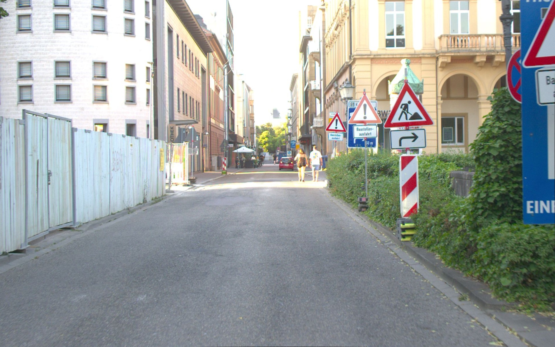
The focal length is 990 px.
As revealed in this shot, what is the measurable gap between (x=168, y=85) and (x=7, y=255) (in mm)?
45457

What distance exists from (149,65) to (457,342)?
47051 mm

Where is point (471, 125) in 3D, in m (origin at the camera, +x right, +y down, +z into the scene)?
(12.54, -2.82, 63.51)

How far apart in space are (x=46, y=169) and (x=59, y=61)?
35073 mm

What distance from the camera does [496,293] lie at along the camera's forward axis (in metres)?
10.2

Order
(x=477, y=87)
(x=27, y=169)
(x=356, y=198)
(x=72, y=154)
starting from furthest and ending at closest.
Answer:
(x=477, y=87), (x=356, y=198), (x=72, y=154), (x=27, y=169)

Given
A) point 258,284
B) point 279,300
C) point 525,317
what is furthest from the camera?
point 258,284

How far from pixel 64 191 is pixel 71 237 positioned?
1119 millimetres

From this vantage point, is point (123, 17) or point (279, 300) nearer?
point (279, 300)

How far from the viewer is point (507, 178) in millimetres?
10870

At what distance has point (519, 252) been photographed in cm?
943

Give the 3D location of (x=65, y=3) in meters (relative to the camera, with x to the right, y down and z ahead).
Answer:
(-10.87, -8.55, 51.19)

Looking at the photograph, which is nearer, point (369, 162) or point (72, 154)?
point (72, 154)

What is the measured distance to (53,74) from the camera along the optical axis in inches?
2008

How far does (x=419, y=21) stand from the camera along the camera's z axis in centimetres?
5924

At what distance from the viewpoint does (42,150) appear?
16808 millimetres

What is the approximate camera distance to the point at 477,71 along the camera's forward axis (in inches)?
2335

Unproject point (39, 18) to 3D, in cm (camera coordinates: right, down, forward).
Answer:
(-1220, -775, 5116)

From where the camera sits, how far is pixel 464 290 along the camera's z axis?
36.1ft

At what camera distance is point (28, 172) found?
15.5m

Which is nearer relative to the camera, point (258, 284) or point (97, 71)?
point (258, 284)

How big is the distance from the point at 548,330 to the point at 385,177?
14.0 m

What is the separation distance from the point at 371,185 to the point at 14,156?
39.4 ft
